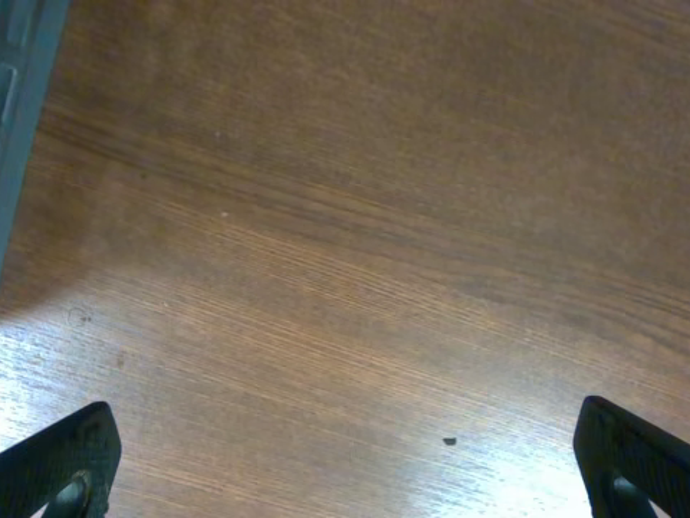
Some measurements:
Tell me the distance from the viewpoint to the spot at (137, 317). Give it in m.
0.283
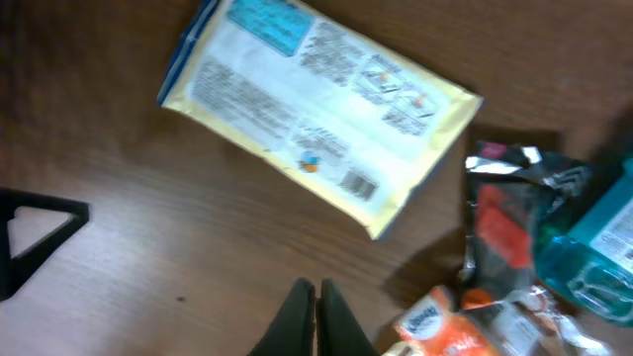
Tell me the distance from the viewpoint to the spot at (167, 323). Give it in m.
0.346
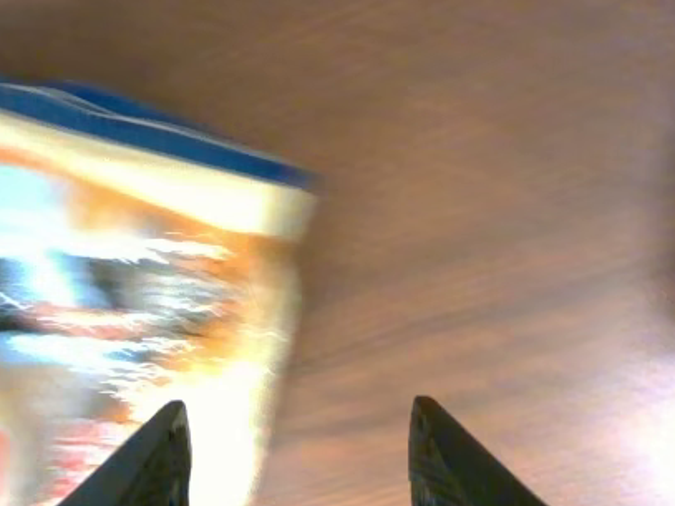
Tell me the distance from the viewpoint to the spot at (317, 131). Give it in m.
0.138
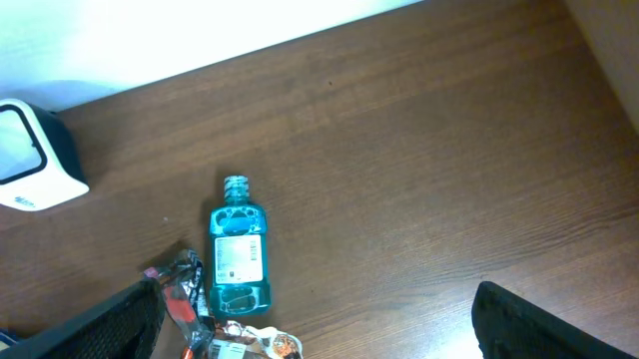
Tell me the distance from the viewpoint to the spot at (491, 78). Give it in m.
0.496
